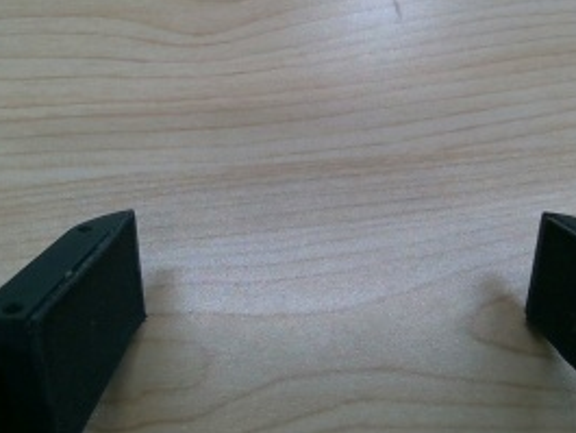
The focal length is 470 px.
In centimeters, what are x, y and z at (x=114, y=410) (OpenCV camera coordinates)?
(-3.7, 4.1, 10.1)

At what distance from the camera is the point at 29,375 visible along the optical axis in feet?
0.20

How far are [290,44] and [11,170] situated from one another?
9.1 centimetres

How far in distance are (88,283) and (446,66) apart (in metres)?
0.12

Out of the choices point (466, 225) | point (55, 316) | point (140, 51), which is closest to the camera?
point (55, 316)

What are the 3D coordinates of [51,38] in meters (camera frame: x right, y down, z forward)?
(-0.078, -0.058, 0.153)

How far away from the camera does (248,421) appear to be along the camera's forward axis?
10.0 cm

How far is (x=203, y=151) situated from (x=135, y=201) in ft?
0.08

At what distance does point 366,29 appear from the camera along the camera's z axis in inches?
6.13

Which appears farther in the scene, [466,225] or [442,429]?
[466,225]

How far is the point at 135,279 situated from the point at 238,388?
0.112 ft

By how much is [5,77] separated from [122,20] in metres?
0.04

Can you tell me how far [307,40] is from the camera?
15.3 centimetres

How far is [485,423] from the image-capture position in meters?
0.10

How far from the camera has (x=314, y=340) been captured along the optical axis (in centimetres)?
10.9

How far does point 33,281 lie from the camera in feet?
0.22

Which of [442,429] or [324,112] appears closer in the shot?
[442,429]

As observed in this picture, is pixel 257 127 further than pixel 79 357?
Yes

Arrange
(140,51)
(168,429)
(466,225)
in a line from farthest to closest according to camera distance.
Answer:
(140,51) → (466,225) → (168,429)

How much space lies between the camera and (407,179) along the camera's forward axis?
12.9cm

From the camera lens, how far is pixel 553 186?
12.9cm

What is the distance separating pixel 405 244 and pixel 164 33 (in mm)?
104

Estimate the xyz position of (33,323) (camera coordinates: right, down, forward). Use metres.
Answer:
(-0.033, 0.014, 0.061)
